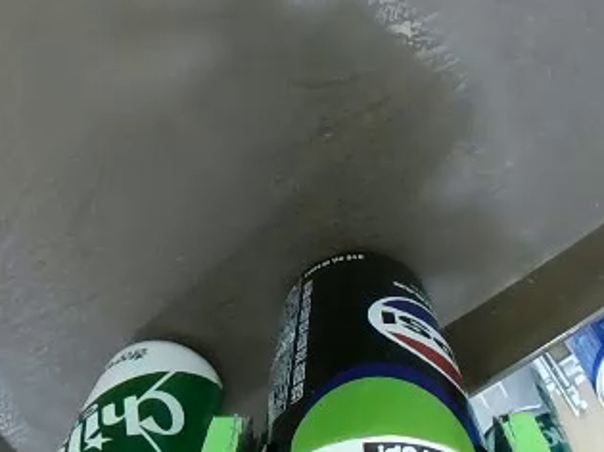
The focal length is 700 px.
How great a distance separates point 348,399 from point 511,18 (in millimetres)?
168

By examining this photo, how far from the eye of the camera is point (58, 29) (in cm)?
24.1

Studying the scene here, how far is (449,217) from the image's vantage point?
0.863 ft

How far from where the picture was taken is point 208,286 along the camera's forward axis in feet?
0.901

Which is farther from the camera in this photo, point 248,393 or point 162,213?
point 248,393

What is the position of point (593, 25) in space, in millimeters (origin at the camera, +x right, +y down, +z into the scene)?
(109, -74, 237)

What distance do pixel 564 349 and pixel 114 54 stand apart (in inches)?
13.81

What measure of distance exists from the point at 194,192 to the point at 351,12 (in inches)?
3.50

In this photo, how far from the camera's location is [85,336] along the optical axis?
283mm

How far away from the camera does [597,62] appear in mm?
241

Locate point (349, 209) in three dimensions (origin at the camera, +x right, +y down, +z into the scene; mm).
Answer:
(18, -6, 263)

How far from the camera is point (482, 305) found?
0.273 m

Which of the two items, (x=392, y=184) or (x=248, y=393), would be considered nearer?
(x=392, y=184)

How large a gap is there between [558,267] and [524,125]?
0.191 ft

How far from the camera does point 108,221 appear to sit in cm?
26.6

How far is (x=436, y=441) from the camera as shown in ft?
0.379

